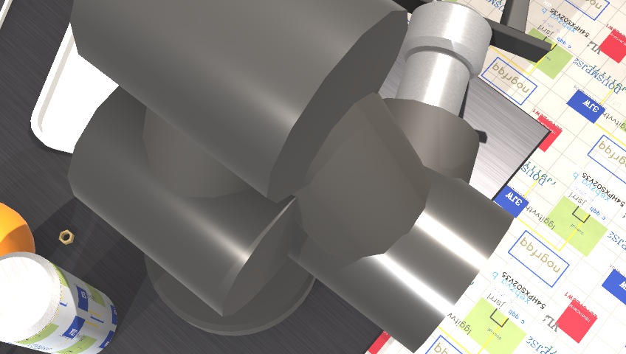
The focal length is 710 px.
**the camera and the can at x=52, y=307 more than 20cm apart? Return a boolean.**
true

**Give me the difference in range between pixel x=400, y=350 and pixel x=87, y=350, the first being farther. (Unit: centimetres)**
63.5

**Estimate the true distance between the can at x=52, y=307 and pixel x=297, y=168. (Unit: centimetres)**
19.4

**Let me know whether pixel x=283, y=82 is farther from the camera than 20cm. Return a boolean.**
true

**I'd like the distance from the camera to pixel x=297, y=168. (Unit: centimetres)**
30.9

